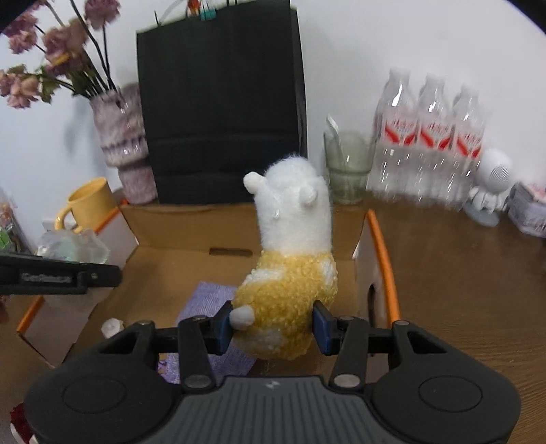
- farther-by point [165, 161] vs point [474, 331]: 18.1 centimetres
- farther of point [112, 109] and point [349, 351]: point [112, 109]
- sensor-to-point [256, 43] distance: 24.5 centimetres
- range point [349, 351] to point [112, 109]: 48.5 centimetres
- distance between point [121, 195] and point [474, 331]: 66.3 centimetres
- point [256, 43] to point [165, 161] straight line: 24.0 centimetres
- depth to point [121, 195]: 48.9 centimetres
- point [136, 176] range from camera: 43.5 centimetres
